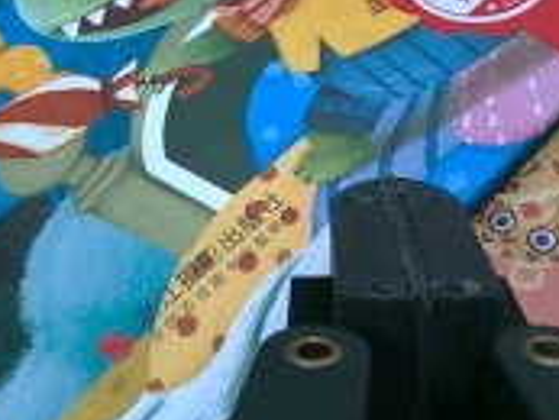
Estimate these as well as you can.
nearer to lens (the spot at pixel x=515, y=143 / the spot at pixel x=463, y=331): The spot at pixel x=463, y=331.
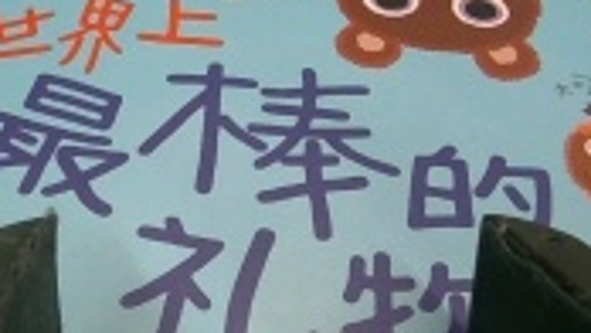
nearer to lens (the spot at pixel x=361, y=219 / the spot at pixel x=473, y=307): The spot at pixel x=473, y=307.
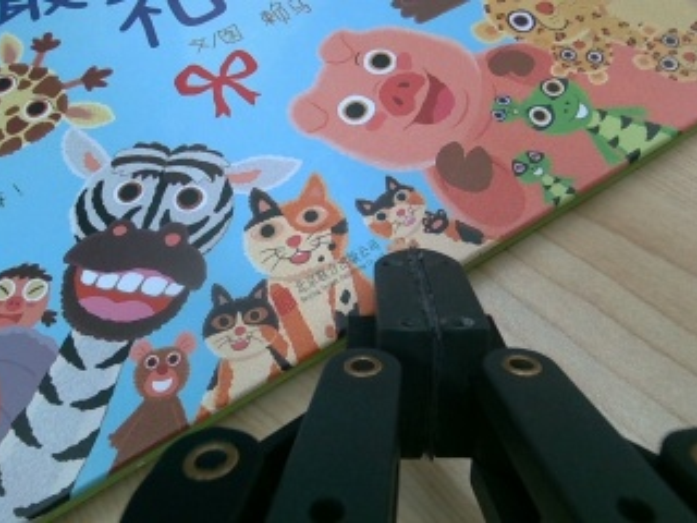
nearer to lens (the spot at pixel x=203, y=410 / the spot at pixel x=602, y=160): The spot at pixel x=203, y=410.
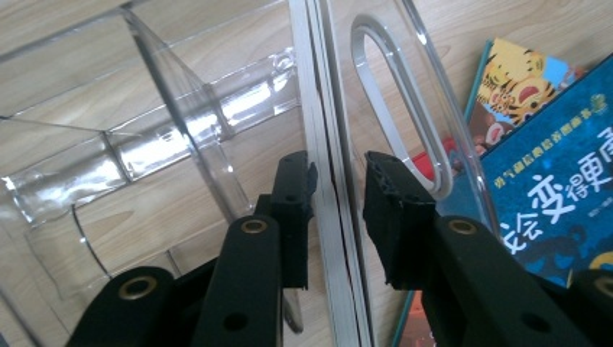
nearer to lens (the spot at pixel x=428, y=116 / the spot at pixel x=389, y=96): The spot at pixel x=428, y=116.
